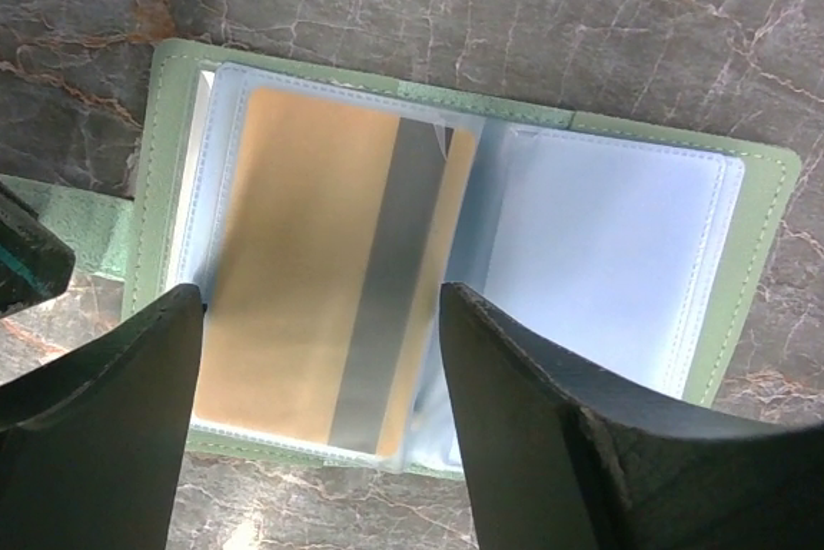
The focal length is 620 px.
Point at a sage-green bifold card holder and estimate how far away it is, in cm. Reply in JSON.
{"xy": [344, 188], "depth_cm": 14.8}
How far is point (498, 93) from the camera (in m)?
0.154
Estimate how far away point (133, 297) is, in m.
0.162
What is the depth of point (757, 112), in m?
0.156
